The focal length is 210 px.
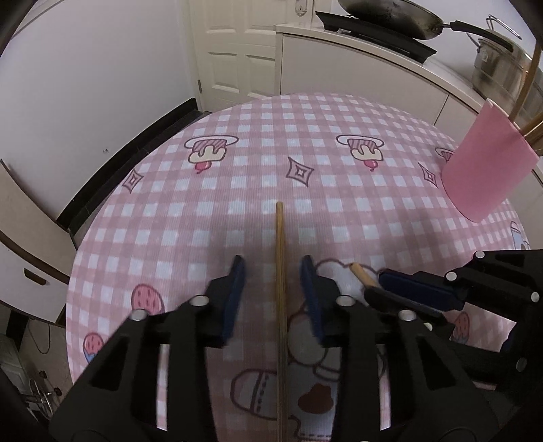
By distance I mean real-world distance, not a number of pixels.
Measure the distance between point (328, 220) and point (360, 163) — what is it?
0.236 feet

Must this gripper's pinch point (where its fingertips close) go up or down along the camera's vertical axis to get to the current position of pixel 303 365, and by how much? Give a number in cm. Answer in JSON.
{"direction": "down", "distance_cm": 5.2}

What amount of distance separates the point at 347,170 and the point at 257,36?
1.063m

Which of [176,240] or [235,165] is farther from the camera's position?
[235,165]

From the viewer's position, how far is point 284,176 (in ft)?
0.544

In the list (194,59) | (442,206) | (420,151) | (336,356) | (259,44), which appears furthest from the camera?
(194,59)

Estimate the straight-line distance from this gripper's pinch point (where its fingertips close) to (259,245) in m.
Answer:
0.015

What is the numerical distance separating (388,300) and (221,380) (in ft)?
0.338

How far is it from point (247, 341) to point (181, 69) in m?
1.622

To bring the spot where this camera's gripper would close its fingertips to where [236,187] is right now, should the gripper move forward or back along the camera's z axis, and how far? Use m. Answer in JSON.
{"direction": "forward", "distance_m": 0.029}

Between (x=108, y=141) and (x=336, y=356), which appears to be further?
(x=108, y=141)

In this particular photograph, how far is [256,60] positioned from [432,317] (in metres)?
1.221

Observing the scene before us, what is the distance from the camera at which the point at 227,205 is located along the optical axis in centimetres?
15.0

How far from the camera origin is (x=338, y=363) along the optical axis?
0.092m

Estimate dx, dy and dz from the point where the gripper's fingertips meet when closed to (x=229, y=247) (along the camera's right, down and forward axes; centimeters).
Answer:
(-2.8, -1.1, 0.2)

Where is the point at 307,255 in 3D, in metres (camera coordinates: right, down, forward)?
(0.021, 0.028, 0.127)

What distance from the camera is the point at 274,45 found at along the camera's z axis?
2.638 ft

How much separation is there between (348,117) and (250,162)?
0.137 metres

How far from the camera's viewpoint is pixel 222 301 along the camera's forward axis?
8.1 centimetres

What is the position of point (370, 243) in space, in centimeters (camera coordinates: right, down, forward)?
(6.7, 2.4, 13.4)

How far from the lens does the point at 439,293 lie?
79 mm

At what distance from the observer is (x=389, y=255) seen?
0.129 meters

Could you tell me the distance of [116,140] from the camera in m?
1.023

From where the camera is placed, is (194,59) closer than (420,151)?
No

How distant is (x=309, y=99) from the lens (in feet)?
0.788

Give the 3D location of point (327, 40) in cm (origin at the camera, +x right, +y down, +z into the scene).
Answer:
(11.1, -34.8, 31.9)

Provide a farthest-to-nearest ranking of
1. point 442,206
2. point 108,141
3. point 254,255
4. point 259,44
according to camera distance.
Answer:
1. point 108,141
2. point 259,44
3. point 442,206
4. point 254,255
